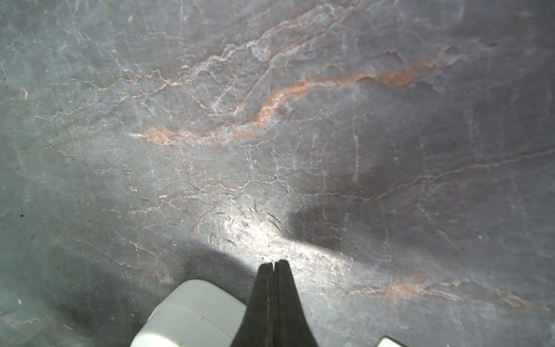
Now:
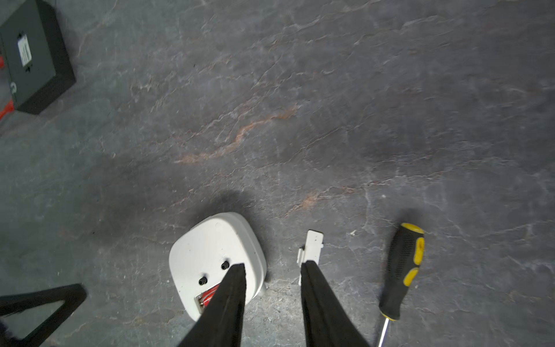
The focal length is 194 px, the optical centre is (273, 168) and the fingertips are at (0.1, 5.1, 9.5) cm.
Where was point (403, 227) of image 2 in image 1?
out of view
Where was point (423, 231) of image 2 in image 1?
out of view
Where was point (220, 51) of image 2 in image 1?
out of view
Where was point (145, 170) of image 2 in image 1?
[82, 137]
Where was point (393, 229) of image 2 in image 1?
out of view
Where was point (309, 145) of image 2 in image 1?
[445, 175]
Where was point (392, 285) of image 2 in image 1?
out of view
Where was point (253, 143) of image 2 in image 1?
[300, 135]
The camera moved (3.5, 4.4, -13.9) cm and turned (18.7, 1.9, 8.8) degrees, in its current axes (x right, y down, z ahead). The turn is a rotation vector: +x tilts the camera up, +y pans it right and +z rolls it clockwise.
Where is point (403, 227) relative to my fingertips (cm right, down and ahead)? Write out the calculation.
Match in image 1: out of view, so can't triangulate
Estimated depth ≈ 18.3 cm
Right of the camera ≈ 12.3 cm
Down from the camera ≈ 5.2 cm
From the fingertips = (right, down, depth) - fingertips = (12.3, 5.2, 18.3) - (0.1, 5.1, 9.5) = (12.2, 0.1, 8.8) cm
If I closed now, would that point be between the fingertips? no
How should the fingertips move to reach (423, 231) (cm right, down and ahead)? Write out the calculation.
Match in image 1: out of view, so can't triangulate
Estimated depth ≈ 17.7 cm
Right of the camera ≈ 13.7 cm
Down from the camera ≈ 5.4 cm
From the fingertips = (right, down, depth) - fingertips = (13.7, 5.4, 17.7) - (0.1, 5.1, 9.5) = (13.6, 0.3, 8.2) cm
If I closed now, would that point be between the fingertips? no
